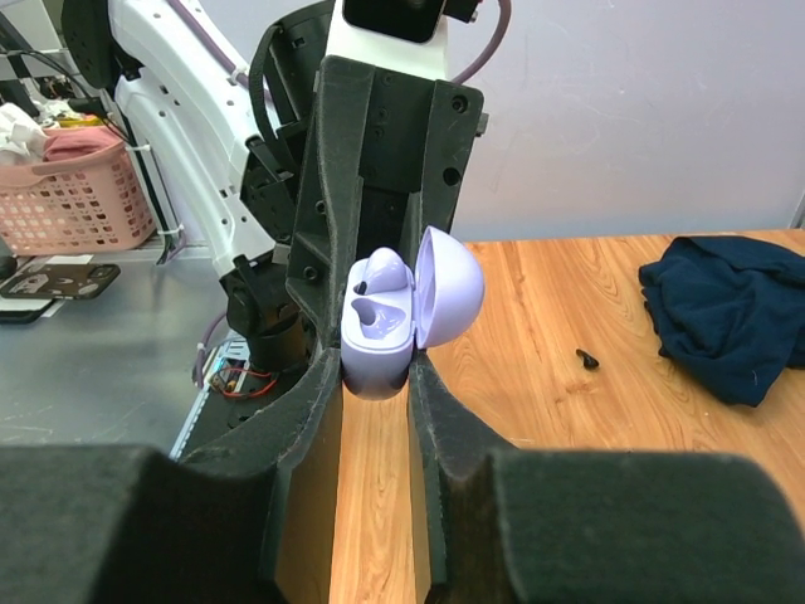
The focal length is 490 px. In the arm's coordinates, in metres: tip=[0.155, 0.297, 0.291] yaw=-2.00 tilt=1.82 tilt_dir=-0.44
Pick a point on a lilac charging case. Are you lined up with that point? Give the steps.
Lilac charging case: pixel (395, 313)
Where the gripper would land, going straight down: (377, 363)
Error right in the picture ≈ 0.006 m
Error up in the picture ≈ 0.004 m
Picture right, in the arm's axes = (cos(yaw), sin(yaw)) = (cos(-2.00), sin(-2.00)) = (-0.416, -0.909)
Picture up, in the arm's axes = (-sin(yaw), cos(yaw)) = (0.909, -0.416)
Move = error right × picture right + error up × picture up = 0.006 × (-0.416, -0.909) + 0.004 × (0.909, -0.416) = (0.001, -0.007) m
Target = tip + move = (0.155, 0.297) + (0.001, -0.007) = (0.156, 0.290) m
Distance to move = √(0.001² + (-0.007)²) = 0.007 m
Lined up (within 0.02 m)? 0.007 < 0.02, so yes
